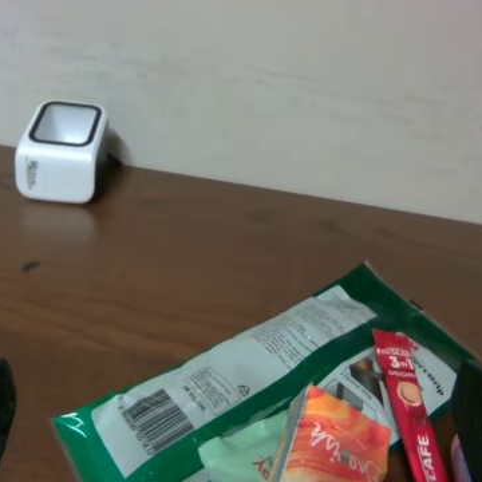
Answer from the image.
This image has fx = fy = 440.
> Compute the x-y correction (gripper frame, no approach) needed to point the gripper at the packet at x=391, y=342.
11.7 cm to the right, then 12.7 cm down
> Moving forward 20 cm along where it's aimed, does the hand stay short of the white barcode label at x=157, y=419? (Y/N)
N
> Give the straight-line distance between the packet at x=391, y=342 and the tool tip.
25.2 cm
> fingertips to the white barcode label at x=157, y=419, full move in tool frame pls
4.4 cm to the left, then 13.5 cm down, then 11.9 cm forward
